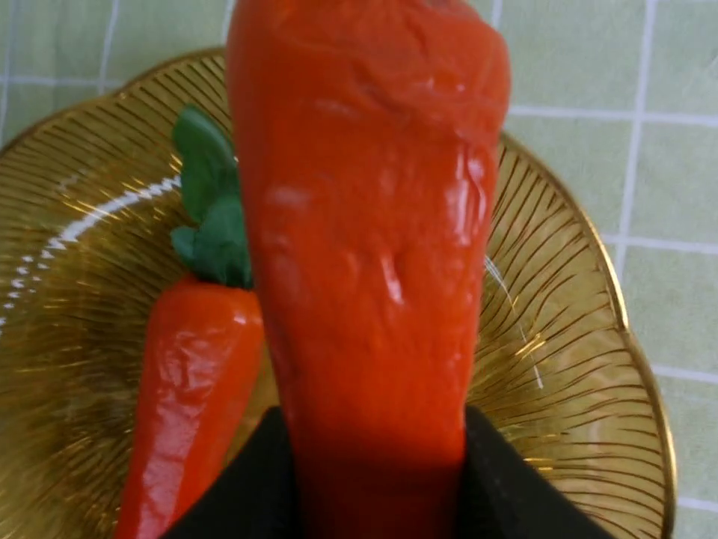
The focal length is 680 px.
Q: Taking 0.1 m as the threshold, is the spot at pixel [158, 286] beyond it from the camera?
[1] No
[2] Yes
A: [2]
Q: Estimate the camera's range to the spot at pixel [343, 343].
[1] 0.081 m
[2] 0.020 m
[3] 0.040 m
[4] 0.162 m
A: [1]
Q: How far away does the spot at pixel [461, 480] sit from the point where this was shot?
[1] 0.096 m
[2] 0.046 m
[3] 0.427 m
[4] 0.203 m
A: [1]
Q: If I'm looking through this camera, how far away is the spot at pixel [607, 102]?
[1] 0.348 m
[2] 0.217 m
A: [2]
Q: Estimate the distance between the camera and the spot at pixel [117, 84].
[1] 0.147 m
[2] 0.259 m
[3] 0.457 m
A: [2]
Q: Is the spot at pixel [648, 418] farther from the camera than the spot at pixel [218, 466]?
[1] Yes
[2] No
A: [2]
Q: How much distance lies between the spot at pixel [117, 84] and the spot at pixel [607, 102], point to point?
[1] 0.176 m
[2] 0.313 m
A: [1]
